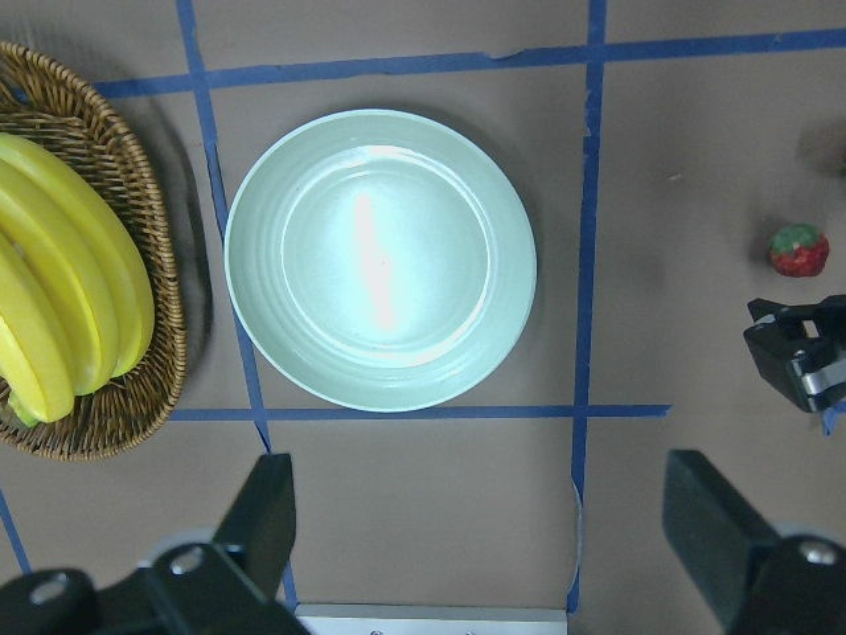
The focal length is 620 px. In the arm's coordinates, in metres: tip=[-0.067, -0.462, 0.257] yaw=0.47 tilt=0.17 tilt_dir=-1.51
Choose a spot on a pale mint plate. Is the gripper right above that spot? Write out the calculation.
Pale mint plate: at (380, 245)
Where the gripper would land: (484, 240)
Error right in the image ≈ -0.067 m
Error up in the image ≈ -0.004 m
Image right, in the arm's axes = (cos(yaw), sin(yaw)) = (cos(0.47), sin(0.47)) = (0.892, 0.453)
Image up, in the arm's axes = (-sin(yaw), cos(yaw)) = (-0.453, 0.892)
Move = error right × image right + error up × image up = -0.067 × (0.892, 0.453) + (-0.004) × (-0.453, 0.892) = (-0.058, -0.034) m
Target = tip + move = (-0.067, -0.462) + (-0.058, -0.034) = (-0.125, -0.496) m
Distance to move = √((-0.058)² + (-0.034)²) = 0.067 m
Lined up (within 0.02 m)? 0.067 ≥ 0.02, so no
